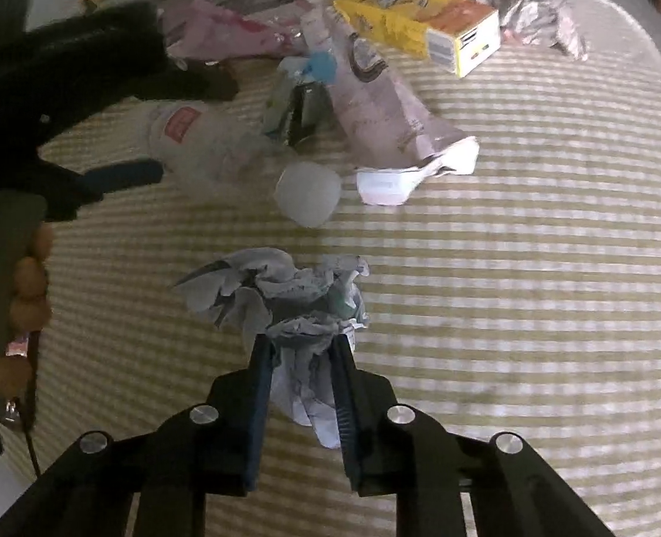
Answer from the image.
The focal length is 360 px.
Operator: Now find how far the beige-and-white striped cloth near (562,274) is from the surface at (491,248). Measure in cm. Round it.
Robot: Approx. 4 cm
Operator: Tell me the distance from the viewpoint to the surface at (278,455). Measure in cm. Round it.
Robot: Approx. 16 cm
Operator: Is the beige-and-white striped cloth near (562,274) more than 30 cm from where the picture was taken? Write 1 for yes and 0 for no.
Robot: 0
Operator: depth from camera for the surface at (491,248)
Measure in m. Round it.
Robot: Approx. 0.17 m
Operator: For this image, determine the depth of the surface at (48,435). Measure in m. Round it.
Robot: Approx. 0.21 m
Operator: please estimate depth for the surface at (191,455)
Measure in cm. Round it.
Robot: Approx. 6 cm
